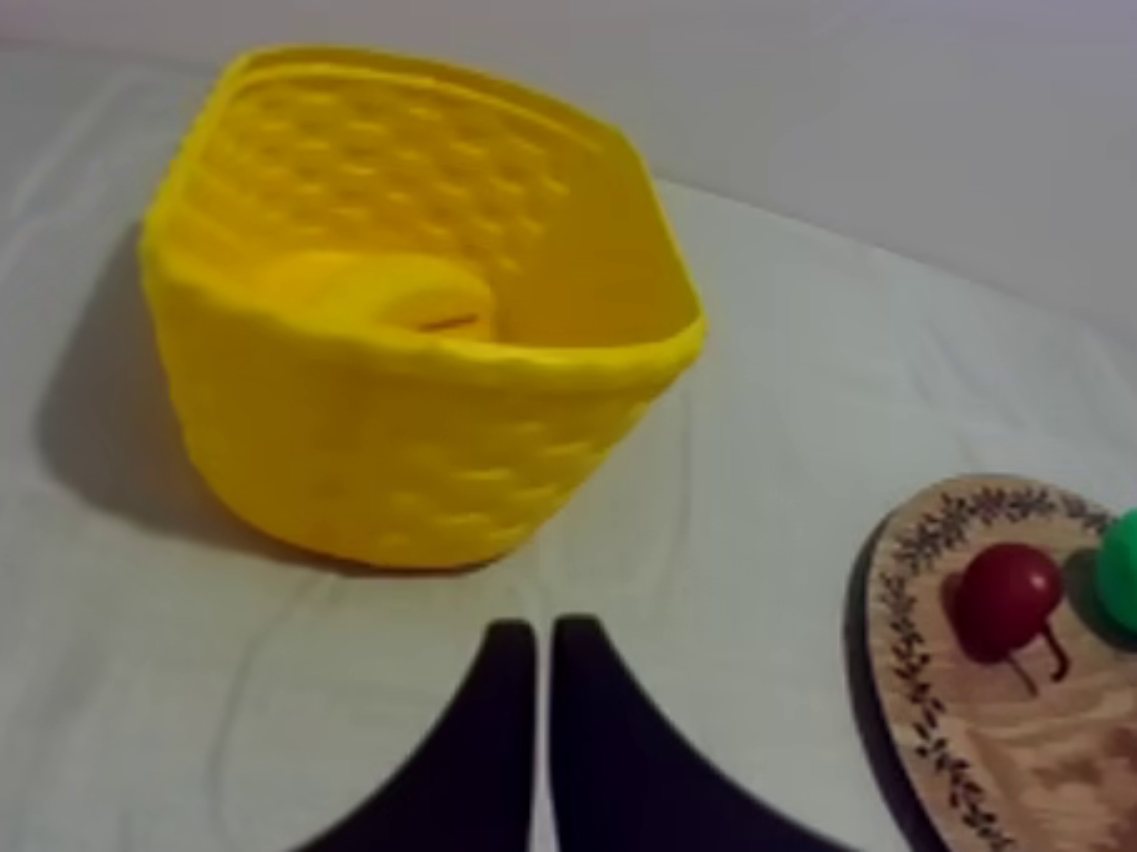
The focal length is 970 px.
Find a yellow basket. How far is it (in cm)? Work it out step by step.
Location: (393, 440)
Edge pixels: (147, 216), (645, 406)
Size in the image = sqrt((645 - 147)**2 + (406 - 216)**2) = 533 px
Physical size ~ 17.8 cm
Depth = focal length * physical size / size in the image = 970 * 17.8 / 533 = 32.4 cm
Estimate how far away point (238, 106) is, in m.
0.400
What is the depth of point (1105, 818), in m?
0.358
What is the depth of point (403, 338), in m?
0.276
